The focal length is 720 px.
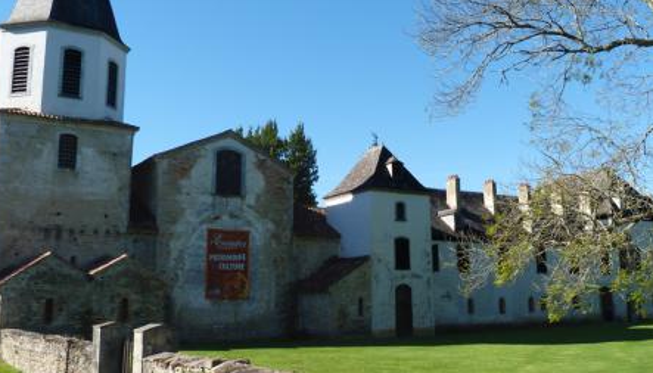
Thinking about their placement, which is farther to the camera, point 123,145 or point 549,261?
point 549,261

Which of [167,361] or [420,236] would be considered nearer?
[167,361]

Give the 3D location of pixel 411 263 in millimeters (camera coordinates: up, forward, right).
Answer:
(-3866, 36451, 4320)

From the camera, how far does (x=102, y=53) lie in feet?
103

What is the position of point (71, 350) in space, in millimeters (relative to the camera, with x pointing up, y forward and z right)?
(-3571, 16375, -5556)

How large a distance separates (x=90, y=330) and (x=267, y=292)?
28.2ft

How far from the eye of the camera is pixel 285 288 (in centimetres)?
3377

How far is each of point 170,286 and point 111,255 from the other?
108 inches

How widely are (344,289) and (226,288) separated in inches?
208

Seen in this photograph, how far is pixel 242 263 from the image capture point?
32791 millimetres

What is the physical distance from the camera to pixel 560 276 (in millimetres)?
13103

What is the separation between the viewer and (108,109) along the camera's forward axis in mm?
31547

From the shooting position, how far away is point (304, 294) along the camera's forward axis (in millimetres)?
33683

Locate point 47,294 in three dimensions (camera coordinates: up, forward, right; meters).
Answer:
(-3.72, 25.95, -9.62)

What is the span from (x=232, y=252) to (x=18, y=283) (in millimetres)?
9609

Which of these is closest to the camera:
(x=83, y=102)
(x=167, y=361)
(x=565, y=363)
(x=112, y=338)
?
(x=167, y=361)

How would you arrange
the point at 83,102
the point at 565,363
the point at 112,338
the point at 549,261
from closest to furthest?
the point at 112,338
the point at 565,363
the point at 83,102
the point at 549,261

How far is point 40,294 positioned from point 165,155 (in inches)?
343

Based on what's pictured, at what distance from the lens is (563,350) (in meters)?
25.0

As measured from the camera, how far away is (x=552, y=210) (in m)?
13.4

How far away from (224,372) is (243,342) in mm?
21889

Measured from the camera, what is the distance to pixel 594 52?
14215 mm

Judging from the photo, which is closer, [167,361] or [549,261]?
[167,361]
